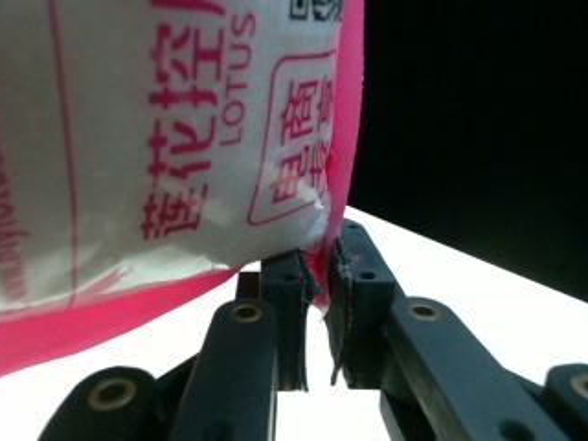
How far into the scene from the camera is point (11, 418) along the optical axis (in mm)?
147

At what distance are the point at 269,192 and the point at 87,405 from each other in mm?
45

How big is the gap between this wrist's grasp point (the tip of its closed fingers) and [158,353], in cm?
11.0

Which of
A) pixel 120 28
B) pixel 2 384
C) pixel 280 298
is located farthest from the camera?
pixel 2 384

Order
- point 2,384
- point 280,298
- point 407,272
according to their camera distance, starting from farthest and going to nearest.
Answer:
1. point 407,272
2. point 2,384
3. point 280,298

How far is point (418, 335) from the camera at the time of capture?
0.064 m

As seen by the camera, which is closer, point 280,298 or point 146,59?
point 146,59

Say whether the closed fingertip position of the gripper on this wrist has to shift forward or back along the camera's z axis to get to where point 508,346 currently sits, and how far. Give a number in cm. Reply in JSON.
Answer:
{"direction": "forward", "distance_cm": 11.2}

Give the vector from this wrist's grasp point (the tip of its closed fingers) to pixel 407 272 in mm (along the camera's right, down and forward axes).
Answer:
(73, 29, 166)

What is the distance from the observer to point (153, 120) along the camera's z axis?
5.6 cm

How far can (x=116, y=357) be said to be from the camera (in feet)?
0.570

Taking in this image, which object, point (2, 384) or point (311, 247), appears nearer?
point (311, 247)

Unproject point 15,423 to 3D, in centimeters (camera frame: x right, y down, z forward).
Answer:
(-10.5, 7.7, 14.5)

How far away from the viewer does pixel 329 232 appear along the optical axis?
0.093 metres

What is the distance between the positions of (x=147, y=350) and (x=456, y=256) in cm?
23.5

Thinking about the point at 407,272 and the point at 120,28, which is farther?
the point at 407,272

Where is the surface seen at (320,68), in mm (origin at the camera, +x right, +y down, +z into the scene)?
(4, -25, 67)

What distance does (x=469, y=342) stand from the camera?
0.063m

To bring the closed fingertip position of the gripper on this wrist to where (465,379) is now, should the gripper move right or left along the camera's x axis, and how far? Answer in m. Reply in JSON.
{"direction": "right", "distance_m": 0.018}

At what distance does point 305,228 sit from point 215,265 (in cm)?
2.1

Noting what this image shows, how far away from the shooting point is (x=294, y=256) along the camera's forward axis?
8.7cm

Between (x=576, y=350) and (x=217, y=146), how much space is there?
0.253 metres

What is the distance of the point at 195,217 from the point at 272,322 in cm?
2.3

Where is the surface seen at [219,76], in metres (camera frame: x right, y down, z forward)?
(-0.011, -0.021, 0.057)

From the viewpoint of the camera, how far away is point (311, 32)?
6.2 cm

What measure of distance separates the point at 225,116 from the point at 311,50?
0.058ft

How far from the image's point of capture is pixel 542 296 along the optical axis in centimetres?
27.8
